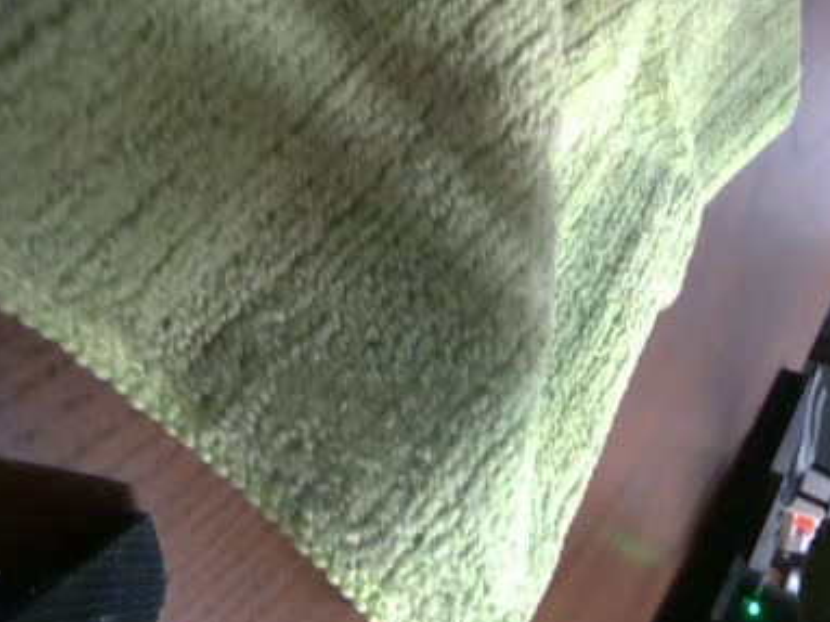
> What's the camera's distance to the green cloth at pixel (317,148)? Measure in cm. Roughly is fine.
Approximately 10 cm.
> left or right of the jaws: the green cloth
Left.
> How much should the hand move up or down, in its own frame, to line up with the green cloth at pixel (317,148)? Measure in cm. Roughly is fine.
5 cm up.
